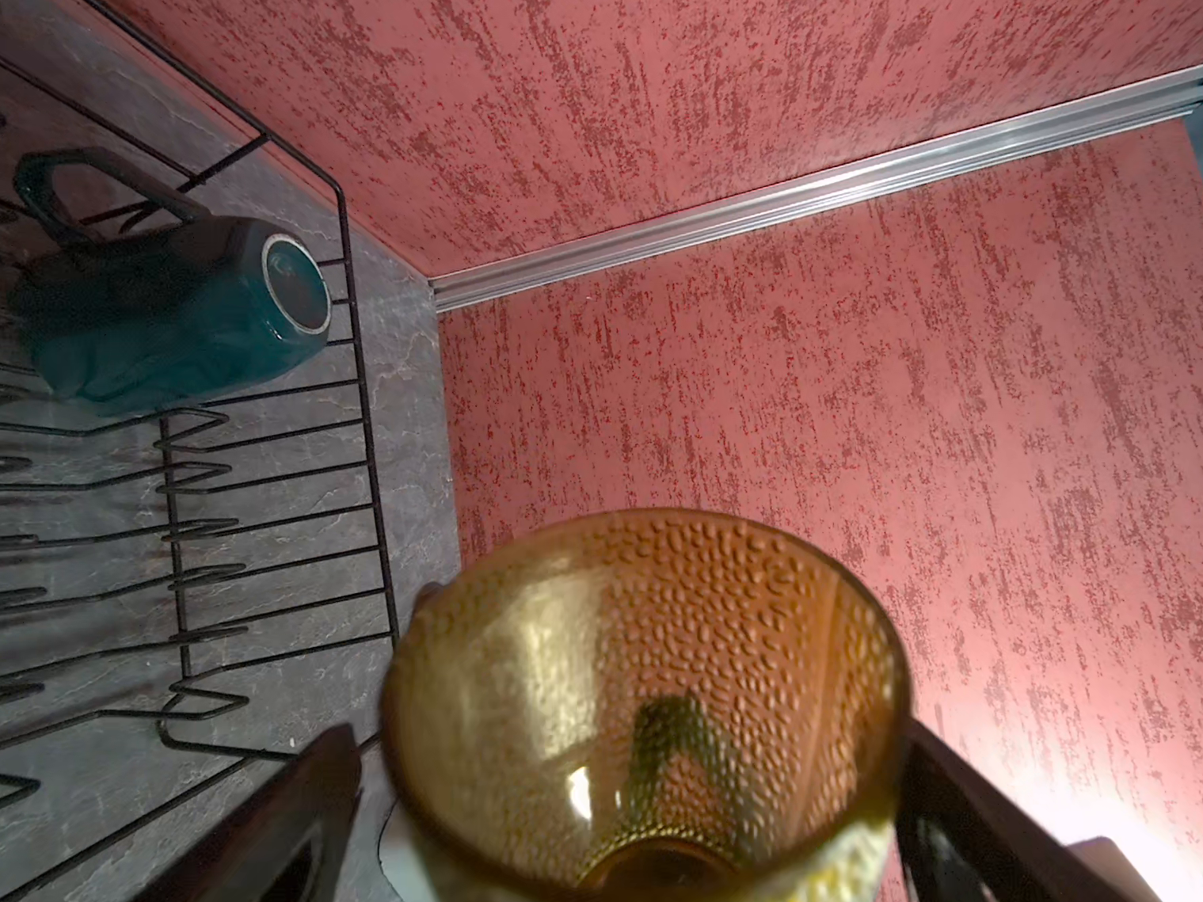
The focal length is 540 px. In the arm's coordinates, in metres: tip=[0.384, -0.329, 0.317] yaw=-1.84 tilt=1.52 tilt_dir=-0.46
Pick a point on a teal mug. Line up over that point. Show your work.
Teal mug: at (160, 319)
Spot straight below the gripper: (616, 755)
Error right in the image ≈ -0.046 m
Error up in the image ≈ 0.180 m
Image right, in the arm's axes = (cos(yaw), sin(yaw)) = (cos(-1.84), sin(-1.84)) = (-0.266, -0.964)
Image up, in the arm's axes = (-sin(yaw), cos(yaw)) = (0.964, -0.266)
Move = error right · image right + error up · image up = -0.046 · (-0.266, -0.964) + 0.180 · (0.964, -0.266) = (0.186, -0.004) m
Goal = tip + move = (0.384, -0.329) + (0.186, -0.004) = (0.570, -0.333) m
Length of the move = √(0.186² + (-0.004)²) = 0.186 m
Lined up before moving (within 0.02 m)? 0.186 ≥ 0.02, so no
